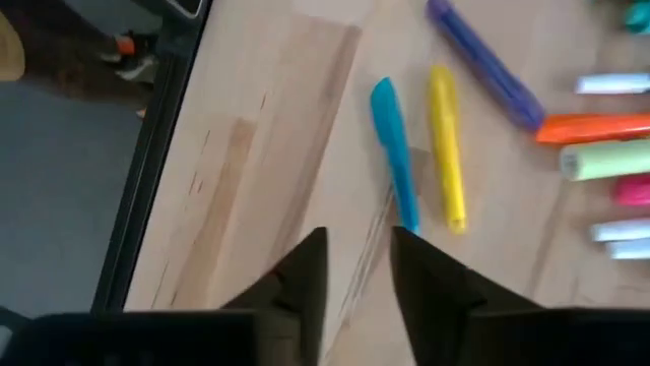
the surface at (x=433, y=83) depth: 180 millimetres
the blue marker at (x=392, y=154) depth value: 181 millimetres
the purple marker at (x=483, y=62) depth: 173 millimetres
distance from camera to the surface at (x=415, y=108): 187 millimetres
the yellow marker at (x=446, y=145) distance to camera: 176 millimetres
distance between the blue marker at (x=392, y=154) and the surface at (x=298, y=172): 56 millimetres
